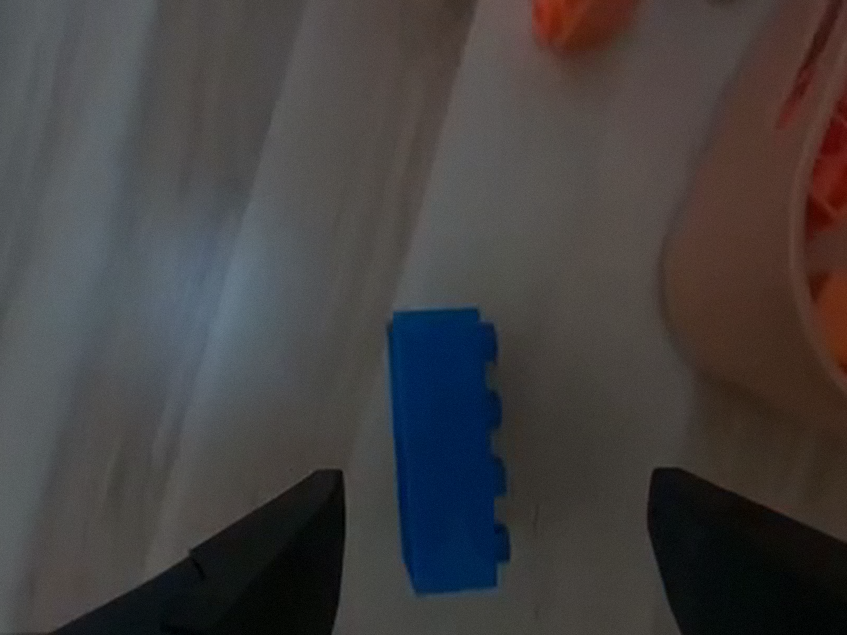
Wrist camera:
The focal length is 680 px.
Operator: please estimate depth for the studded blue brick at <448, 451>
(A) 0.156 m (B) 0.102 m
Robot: A
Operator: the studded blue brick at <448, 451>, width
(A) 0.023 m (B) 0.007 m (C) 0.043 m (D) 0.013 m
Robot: A
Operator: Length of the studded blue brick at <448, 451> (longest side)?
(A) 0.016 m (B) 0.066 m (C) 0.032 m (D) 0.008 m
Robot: B
